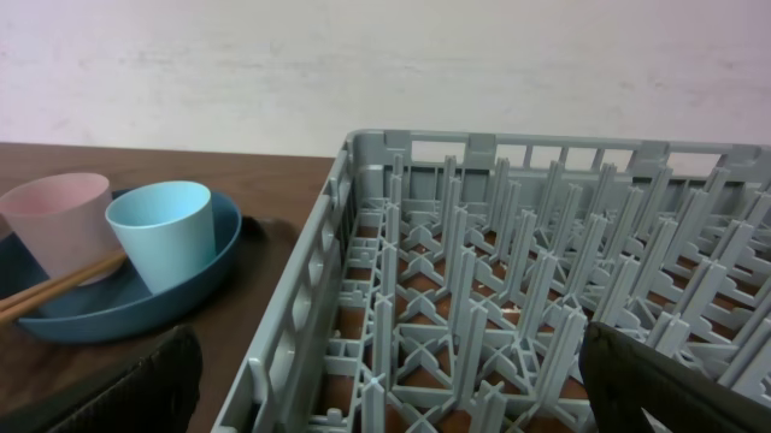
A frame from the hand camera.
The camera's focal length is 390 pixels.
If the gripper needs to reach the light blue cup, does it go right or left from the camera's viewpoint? left
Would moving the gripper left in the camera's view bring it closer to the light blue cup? yes
